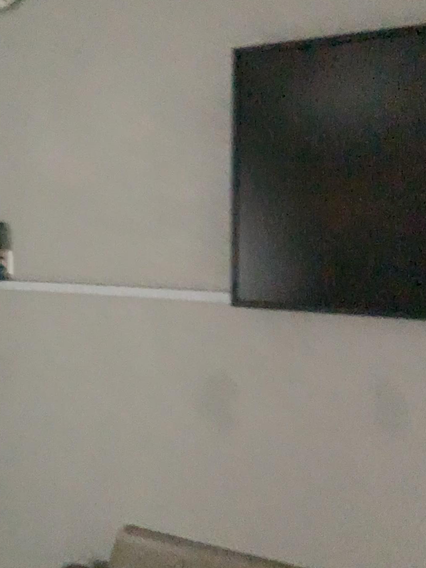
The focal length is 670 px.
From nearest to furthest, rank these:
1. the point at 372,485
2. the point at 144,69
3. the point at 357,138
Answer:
the point at 357,138, the point at 372,485, the point at 144,69

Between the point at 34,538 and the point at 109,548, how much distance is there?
344 mm

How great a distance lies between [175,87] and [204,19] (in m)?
0.22

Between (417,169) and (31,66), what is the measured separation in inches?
53.8

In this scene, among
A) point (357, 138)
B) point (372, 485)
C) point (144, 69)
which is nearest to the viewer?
point (357, 138)

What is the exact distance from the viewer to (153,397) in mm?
2195

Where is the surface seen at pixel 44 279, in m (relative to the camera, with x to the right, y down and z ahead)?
(-0.60, -0.02, 2.34)

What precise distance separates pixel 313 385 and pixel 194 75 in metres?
0.99

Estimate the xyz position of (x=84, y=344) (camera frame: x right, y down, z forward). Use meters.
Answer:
(-0.44, 0.21, 2.29)

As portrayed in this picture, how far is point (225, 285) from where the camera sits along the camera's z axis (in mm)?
2025

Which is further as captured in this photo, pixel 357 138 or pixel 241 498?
pixel 241 498

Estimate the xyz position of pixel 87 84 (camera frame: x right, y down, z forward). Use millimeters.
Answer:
(-414, -660, 2180)

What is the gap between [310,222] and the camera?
183 cm

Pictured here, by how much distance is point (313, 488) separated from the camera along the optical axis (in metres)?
1.98

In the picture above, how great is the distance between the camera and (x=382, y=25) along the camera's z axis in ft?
5.78

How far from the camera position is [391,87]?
1693mm

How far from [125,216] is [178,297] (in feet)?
1.07

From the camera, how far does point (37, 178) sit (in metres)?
2.31

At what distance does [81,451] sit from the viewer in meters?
2.35

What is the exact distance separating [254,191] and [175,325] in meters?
0.53

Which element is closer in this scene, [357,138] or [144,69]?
[357,138]

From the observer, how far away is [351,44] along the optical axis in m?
1.74
